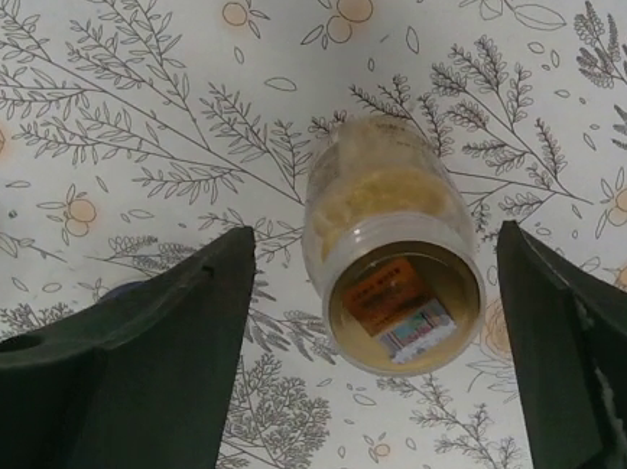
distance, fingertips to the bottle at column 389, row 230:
16 mm
